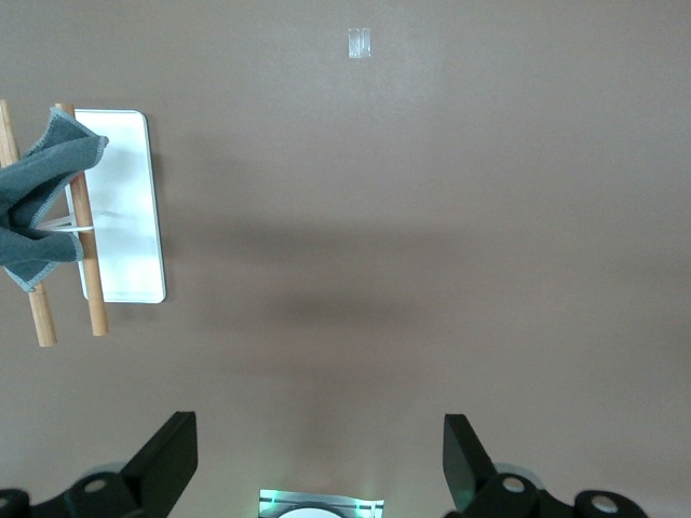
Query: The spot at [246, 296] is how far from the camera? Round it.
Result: 55 cm
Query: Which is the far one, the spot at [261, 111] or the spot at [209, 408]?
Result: the spot at [209, 408]
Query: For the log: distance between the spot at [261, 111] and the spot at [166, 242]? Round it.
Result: 20 cm
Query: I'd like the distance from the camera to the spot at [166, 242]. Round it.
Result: 53 cm
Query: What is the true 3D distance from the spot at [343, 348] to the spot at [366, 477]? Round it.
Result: 22 cm
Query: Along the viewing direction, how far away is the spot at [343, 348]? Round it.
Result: 57 cm
